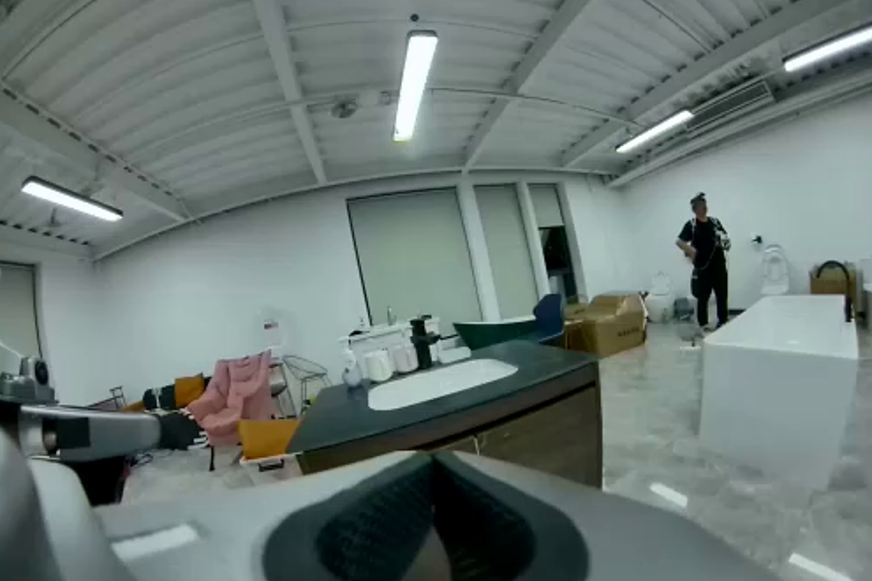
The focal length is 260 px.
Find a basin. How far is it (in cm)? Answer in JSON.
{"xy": [416, 389], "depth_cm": 74.1}
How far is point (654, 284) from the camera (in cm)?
363.8
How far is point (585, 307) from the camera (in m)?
3.100
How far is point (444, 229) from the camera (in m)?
3.702
